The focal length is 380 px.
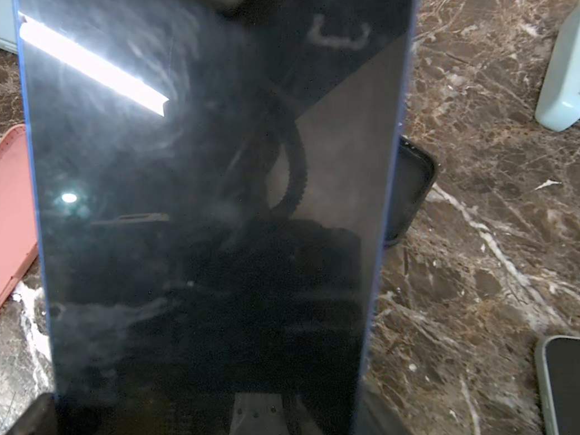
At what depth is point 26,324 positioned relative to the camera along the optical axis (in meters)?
0.210

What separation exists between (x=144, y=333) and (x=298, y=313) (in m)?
0.035

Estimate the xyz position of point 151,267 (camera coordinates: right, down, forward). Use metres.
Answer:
(-0.029, 0.010, 0.075)

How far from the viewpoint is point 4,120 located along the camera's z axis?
0.246 metres

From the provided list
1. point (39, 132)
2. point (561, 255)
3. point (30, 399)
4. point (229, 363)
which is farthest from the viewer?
point (561, 255)

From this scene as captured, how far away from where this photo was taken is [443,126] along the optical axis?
301 millimetres

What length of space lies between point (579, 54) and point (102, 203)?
340 millimetres

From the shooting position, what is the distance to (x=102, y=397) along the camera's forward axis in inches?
3.25

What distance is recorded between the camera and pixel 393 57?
73 mm

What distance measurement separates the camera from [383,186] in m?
0.081

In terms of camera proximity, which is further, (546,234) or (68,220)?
(546,234)

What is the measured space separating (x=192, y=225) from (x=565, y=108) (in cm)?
29.8

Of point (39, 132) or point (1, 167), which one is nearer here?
point (39, 132)

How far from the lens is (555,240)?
0.285 metres

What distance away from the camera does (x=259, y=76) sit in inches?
2.68

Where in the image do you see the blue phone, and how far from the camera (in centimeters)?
(204, 211), 7.4 centimeters

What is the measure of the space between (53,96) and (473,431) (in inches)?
10.38

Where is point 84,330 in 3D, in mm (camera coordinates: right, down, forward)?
(-46, 24, 77)
